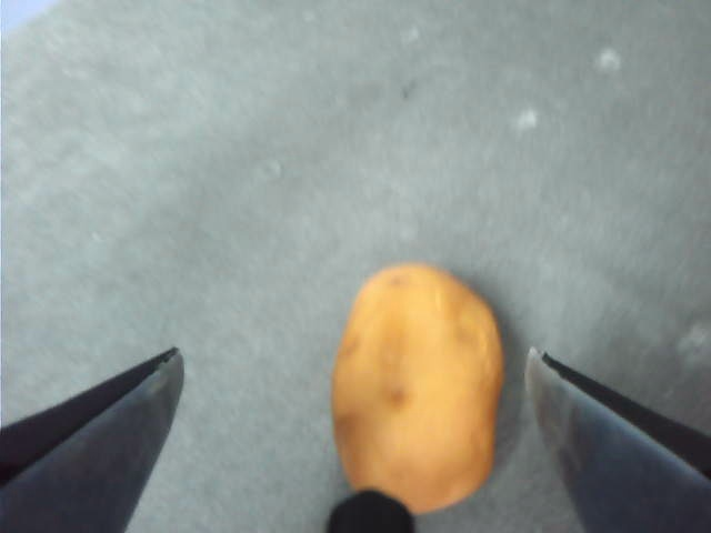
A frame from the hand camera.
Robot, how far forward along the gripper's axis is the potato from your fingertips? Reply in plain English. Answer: The forward distance from the fingertips along the tool axis to the potato is 23 millimeters.
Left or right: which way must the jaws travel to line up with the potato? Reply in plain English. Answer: To reach the potato, the hand has to go right.
